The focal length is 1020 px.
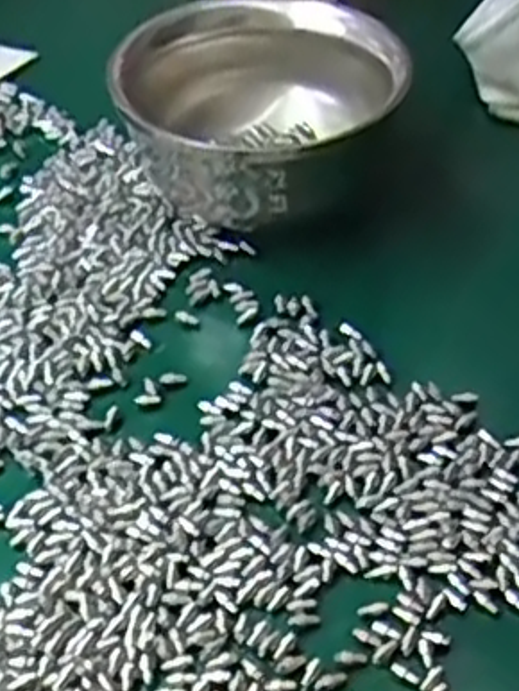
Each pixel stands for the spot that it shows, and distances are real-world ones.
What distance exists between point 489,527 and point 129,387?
155mm

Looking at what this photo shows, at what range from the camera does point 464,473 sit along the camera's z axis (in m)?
0.370

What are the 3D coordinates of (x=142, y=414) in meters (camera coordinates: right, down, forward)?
(-0.045, 0.028, 0.405)

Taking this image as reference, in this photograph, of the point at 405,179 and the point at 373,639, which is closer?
the point at 373,639

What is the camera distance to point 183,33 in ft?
1.585

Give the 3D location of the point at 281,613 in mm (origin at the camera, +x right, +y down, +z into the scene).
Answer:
(7, 89, 330)

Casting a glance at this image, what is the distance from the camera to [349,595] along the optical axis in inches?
13.17

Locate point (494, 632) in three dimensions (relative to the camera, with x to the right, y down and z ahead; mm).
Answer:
(77, 94, 320)

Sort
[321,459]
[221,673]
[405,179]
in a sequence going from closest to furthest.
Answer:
[221,673] < [321,459] < [405,179]

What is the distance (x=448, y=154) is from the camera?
553mm

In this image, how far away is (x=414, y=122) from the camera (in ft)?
1.796

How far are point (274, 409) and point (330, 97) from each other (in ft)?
0.559

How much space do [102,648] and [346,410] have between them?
0.135 meters

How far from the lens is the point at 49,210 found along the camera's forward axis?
0.499 meters

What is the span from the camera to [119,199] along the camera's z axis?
1.657 feet

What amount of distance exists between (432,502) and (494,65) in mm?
275

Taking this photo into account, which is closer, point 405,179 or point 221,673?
point 221,673

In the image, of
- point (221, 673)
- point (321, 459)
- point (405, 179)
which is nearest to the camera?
point (221, 673)

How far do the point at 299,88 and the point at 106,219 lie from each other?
10.8 cm

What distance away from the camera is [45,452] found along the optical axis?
39.1 cm

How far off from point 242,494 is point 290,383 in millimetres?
61

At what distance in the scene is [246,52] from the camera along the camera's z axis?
0.498 meters
